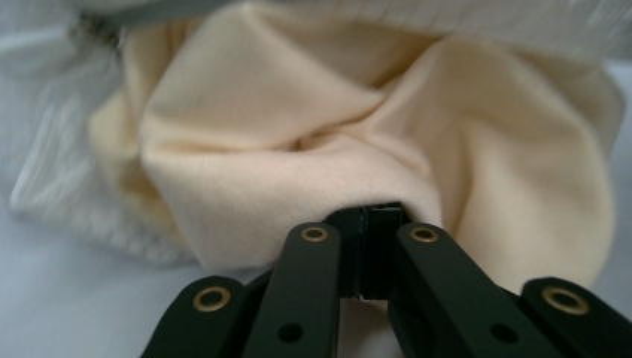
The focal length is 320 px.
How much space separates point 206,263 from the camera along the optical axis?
0.099 metres

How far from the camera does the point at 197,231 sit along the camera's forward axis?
0.309ft

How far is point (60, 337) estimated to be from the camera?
0.337 ft

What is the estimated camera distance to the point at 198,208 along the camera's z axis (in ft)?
0.296

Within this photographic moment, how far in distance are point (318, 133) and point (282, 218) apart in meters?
0.033

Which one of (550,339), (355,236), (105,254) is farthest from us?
(105,254)

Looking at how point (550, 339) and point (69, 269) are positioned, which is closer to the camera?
point (550, 339)

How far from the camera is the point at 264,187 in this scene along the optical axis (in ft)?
0.287

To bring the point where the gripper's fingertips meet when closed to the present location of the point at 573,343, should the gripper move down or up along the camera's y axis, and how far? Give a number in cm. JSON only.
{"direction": "down", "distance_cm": 1.8}

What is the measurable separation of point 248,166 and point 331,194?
2.5 centimetres

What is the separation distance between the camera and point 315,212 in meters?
0.086

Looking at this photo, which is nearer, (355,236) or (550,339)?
(550,339)

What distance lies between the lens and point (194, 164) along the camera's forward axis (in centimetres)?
8.9

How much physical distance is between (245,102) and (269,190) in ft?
0.091

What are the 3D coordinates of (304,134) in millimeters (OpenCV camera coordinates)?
(-3, -14, 105)

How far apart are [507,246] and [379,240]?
0.168ft

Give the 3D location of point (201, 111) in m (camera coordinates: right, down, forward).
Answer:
(-0.032, -0.019, 0.093)

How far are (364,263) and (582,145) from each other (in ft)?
0.264

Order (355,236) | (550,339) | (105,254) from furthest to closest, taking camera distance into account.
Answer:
(105,254) > (355,236) > (550,339)

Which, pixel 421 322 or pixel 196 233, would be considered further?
pixel 196 233

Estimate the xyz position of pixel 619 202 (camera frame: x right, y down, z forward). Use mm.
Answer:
(183, 14, 192)

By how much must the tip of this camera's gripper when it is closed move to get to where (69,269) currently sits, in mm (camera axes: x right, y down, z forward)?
(-98, 26, 1)

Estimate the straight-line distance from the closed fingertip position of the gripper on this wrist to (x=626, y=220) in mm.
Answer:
187

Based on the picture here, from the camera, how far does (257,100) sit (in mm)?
95

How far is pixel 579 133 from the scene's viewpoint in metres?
0.101

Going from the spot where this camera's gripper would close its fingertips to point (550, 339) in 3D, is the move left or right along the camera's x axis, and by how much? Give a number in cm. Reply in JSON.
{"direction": "right", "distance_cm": 2.8}
